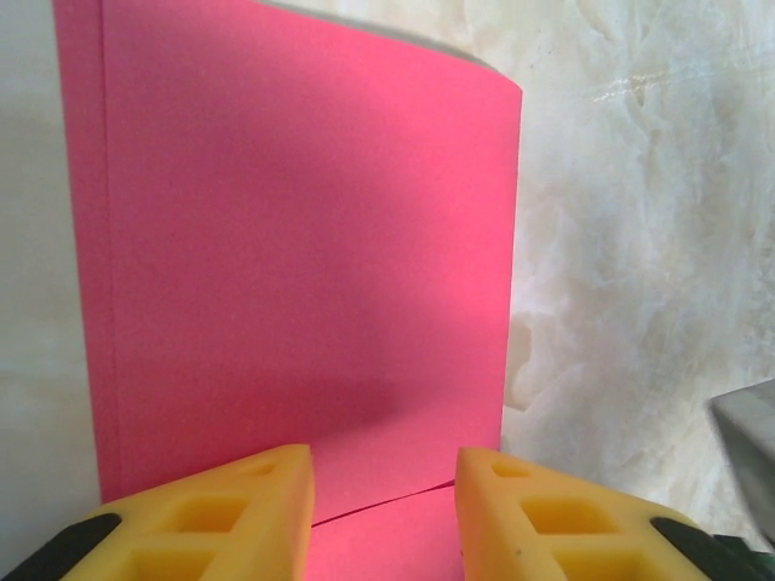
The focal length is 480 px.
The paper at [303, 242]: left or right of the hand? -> left
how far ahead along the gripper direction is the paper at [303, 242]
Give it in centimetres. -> 1.3 centimetres
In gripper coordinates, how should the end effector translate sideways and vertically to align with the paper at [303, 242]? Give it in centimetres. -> 1.5 centimetres left, 4.2 centimetres up
